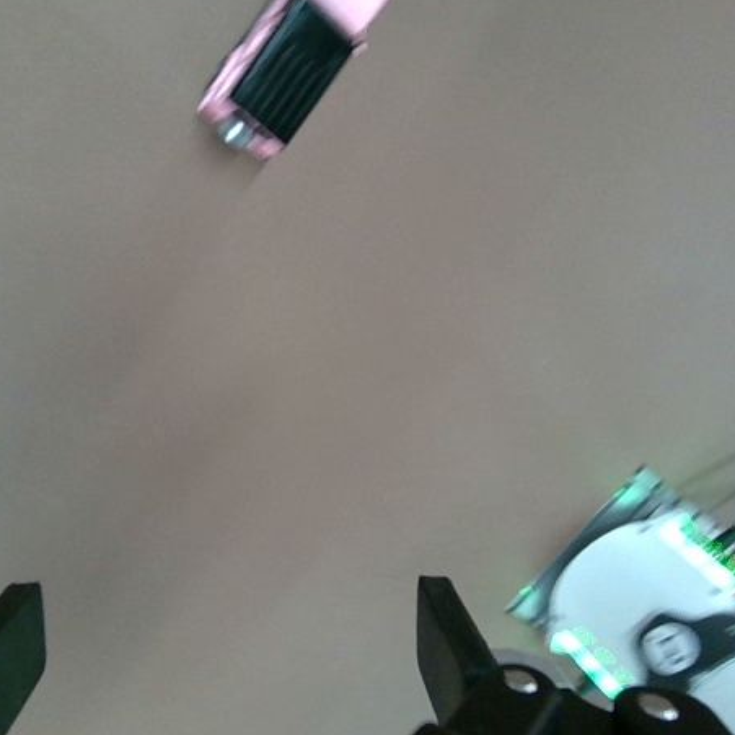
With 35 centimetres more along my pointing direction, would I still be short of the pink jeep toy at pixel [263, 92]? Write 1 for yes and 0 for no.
0

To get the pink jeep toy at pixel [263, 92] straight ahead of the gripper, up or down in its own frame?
up

